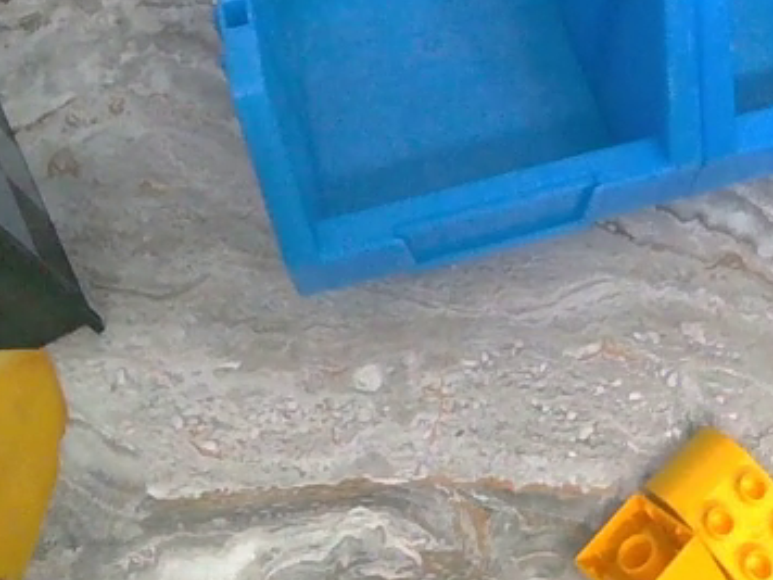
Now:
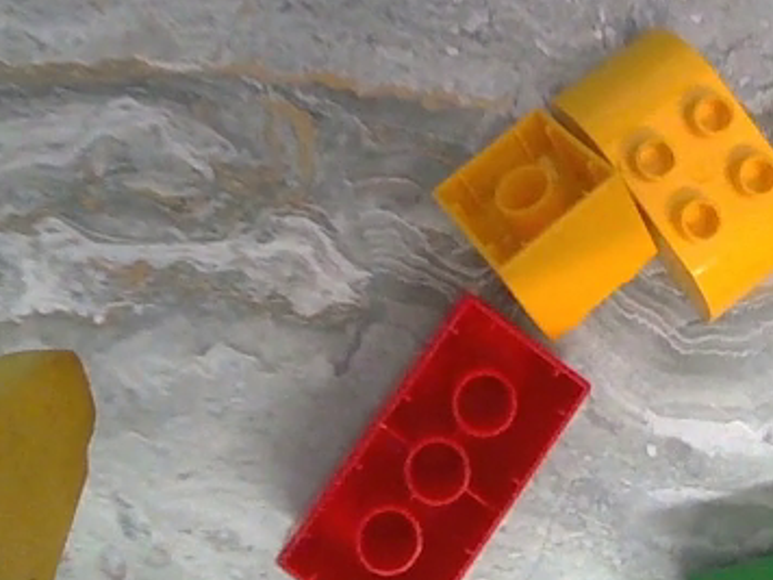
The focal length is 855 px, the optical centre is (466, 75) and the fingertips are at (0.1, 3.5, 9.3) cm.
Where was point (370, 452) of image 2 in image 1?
out of view
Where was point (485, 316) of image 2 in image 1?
out of view
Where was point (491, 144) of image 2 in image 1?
[609, 521]
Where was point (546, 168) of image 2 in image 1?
[648, 536]
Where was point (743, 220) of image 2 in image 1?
out of view
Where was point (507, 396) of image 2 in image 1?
out of view
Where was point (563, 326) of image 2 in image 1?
out of view
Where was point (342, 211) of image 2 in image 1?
out of view
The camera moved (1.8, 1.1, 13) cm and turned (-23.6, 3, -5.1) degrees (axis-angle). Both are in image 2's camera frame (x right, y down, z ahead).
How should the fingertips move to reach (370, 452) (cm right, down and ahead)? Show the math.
Same point in image 1: out of view, so can't triangulate
Estimated depth: about 17.1 cm
Right of the camera = (x - centre x) * depth / focal length = (370 - 466) * 17.1 / 855 = -1.9 cm
Down from the camera = (y - centre y) * depth / focal length = (452 - 75) * 17.1 / 855 = 7.5 cm
From the fingertips = (right, down, depth) - fingertips = (-1.9, 7.5, 17.1) - (0.1, 3.5, 9.3) = (-2.0, 4.0, 7.8) cm
Between the fingers? no
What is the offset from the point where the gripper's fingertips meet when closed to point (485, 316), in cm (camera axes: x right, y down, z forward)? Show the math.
Same point in image 1: out of view, so can't triangulate
Estimated depth: about 17.5 cm
Right of the camera = (x - centre x) * depth / focal length = (485 - 466) * 17.5 / 855 = 0.4 cm
Down from the camera = (y - centre y) * depth / focal length = (316 - 75) * 17.5 / 855 = 4.9 cm
From the fingertips = (right, down, depth) - fingertips = (0.4, 4.9, 17.5) - (0.1, 3.5, 9.3) = (0.3, 1.4, 8.2) cm
Between the fingers? no
